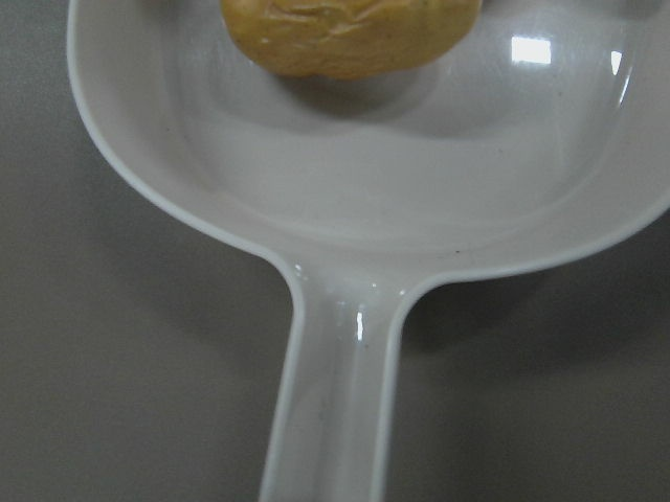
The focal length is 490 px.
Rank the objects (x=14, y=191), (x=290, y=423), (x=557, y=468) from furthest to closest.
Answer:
(x=14, y=191), (x=557, y=468), (x=290, y=423)

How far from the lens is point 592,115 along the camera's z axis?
198 millimetres

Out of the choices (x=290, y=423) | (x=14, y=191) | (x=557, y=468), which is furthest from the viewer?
(x=14, y=191)

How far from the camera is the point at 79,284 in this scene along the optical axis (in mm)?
208

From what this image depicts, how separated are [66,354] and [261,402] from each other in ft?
0.282

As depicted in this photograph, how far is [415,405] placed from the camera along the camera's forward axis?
0.197 m

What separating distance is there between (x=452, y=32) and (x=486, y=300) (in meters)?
0.102

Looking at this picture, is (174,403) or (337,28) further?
(174,403)

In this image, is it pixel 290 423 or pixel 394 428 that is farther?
pixel 394 428

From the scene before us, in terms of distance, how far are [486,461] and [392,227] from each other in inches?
3.97

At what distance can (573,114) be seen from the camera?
0.199m

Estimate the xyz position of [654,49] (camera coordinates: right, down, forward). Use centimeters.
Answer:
(13.1, -8.4, 19.8)

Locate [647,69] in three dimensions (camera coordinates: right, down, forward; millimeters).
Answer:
(126, -75, 196)

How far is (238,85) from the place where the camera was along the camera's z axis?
0.209 meters

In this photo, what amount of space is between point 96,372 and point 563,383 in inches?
7.56

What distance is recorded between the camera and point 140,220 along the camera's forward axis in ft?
0.684

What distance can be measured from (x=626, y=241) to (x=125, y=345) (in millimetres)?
211

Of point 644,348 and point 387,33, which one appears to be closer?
point 387,33

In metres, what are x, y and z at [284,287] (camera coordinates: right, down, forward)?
(-0.021, 0.014, 0.203)

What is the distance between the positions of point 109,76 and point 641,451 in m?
0.250

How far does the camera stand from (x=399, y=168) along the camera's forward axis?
202mm

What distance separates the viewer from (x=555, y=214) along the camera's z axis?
0.195m

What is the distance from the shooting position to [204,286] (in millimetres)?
205
